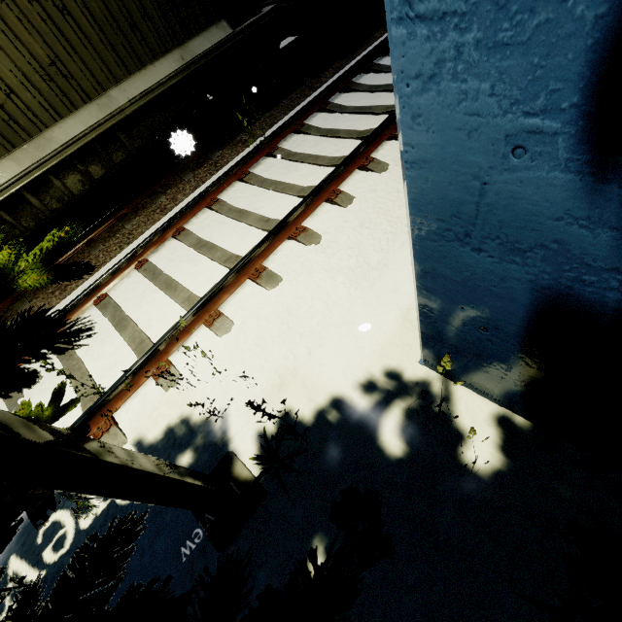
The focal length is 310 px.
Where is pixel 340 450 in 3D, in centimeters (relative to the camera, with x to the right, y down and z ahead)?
(24, 112, 250)

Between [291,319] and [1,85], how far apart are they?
5523 millimetres

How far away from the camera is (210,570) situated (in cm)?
231

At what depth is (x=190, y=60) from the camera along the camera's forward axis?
230 inches

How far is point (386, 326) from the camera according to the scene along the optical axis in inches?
119

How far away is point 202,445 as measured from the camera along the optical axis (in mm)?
2857

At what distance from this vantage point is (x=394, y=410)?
2545mm

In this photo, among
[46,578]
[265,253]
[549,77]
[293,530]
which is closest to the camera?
[549,77]

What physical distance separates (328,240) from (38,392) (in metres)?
4.12

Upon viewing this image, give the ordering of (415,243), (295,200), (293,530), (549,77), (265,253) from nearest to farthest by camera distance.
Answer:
(549,77) < (415,243) < (293,530) < (265,253) < (295,200)

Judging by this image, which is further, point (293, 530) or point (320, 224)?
point (320, 224)

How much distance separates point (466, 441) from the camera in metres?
2.26

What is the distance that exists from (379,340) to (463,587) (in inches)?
69.9

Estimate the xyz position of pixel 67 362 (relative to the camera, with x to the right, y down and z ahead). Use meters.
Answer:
(-3.18, 0.67, 4.07)

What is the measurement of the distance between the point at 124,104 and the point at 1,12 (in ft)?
5.27

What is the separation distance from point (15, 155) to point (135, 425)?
4.84 metres

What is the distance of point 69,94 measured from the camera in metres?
5.04

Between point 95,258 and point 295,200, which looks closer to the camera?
point 295,200

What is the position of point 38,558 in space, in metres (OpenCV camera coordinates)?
(-2.32, 2.10, 2.64)

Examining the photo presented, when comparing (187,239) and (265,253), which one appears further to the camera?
(187,239)

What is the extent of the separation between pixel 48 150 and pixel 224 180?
2.76 m

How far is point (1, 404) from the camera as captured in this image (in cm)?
399

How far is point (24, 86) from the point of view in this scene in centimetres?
464
